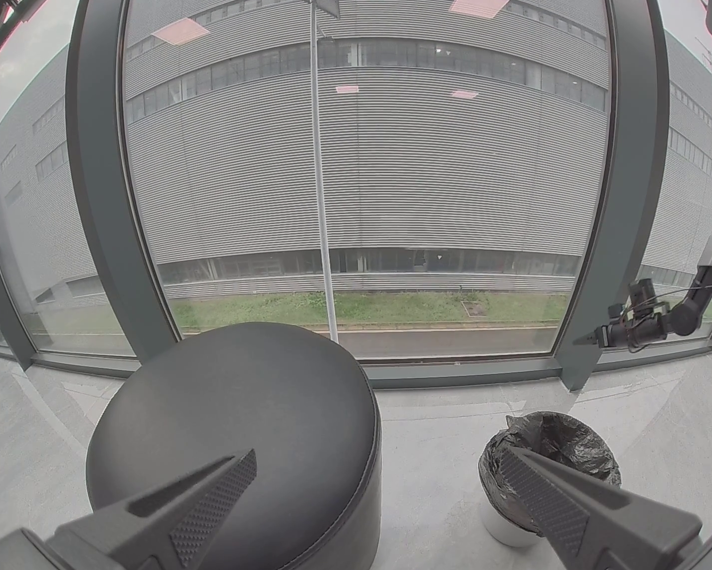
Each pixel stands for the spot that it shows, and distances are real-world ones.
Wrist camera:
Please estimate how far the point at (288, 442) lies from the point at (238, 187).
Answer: Approx. 67.1 cm.
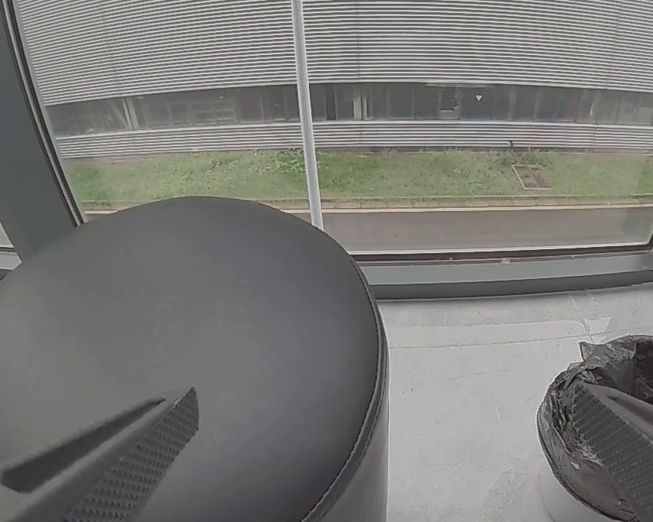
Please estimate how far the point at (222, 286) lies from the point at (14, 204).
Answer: Approx. 74.6 cm.
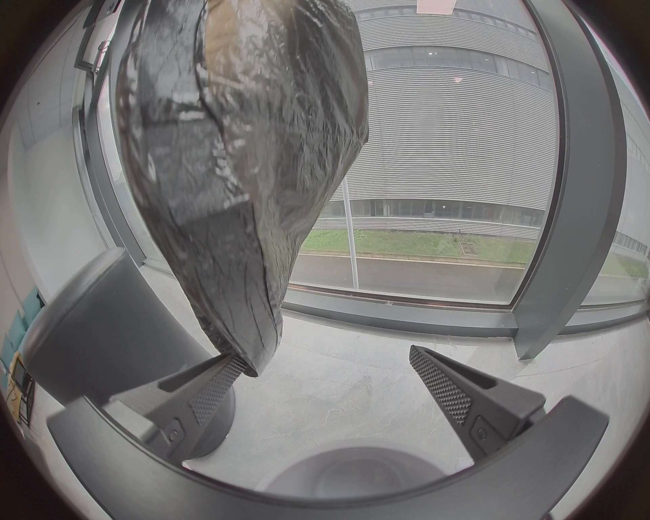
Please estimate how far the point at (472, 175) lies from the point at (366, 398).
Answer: Approx. 55.5 cm.
